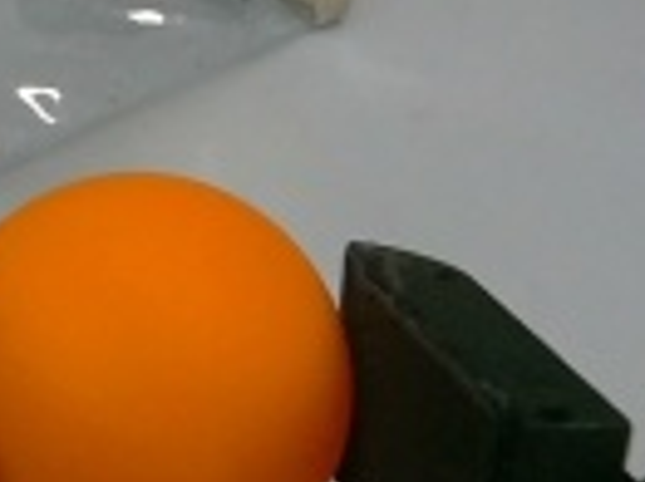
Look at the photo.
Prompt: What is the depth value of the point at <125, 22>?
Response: Its depth is about 28cm.

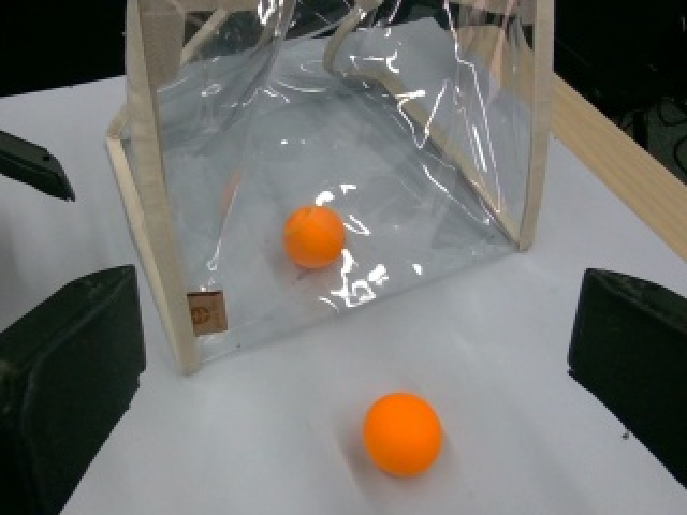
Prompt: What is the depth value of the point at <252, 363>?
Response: Its depth is about 27cm.

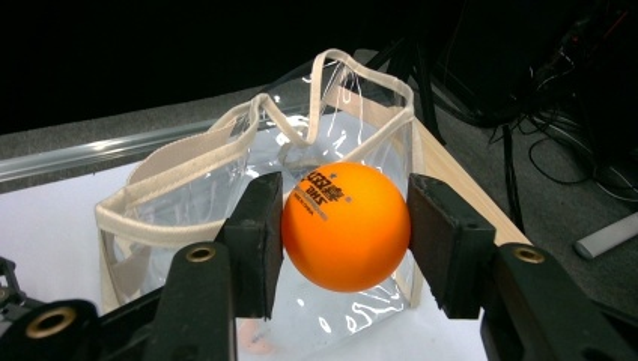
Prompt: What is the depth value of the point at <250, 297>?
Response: Its depth is about 7cm.

